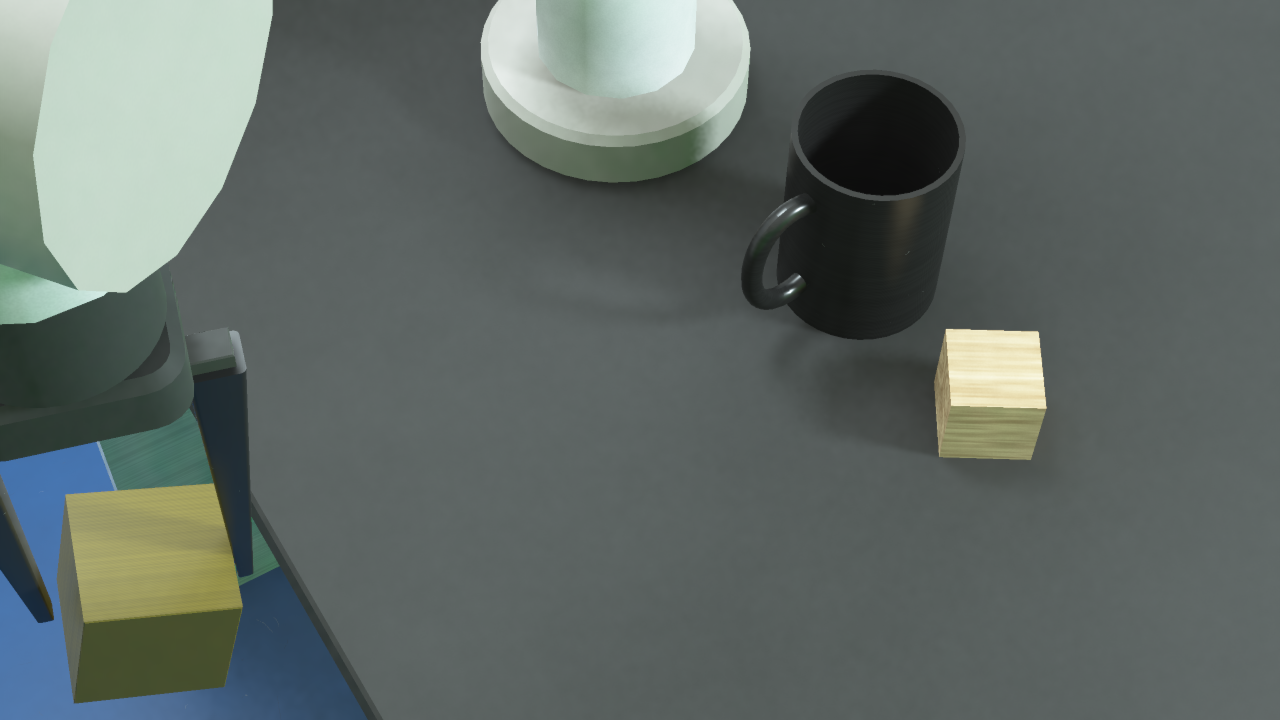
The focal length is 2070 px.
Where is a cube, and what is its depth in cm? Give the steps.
Position in the image: (146, 592)
Opposite edges: (138, 489), (160, 693)
Size in pixels = √((160 − 138)² + (693 − 489)²) = 205 px
Physical size ≈ 7.1 cm
Distance = focal length × physical size ÷ size in pixels = 2070 × 7.1 ÷ 205 = 71.7 cm
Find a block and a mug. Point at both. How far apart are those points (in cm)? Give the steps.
Block: at (989, 394), depth ≈ 92.7 cm
Mug: at (853, 236), depth ≈ 93.5 cm
Offset in the image plane ≈ 9.3 cm
Depth offset = 93.5 − 92.7 = 0.8 cm
Straight-line distance = √(offset in the image plane² + depth offset²) = √(9.3² + 0.8²) = 9.3 cm
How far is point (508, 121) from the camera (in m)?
1.048
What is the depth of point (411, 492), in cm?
94.4
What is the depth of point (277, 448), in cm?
95.8
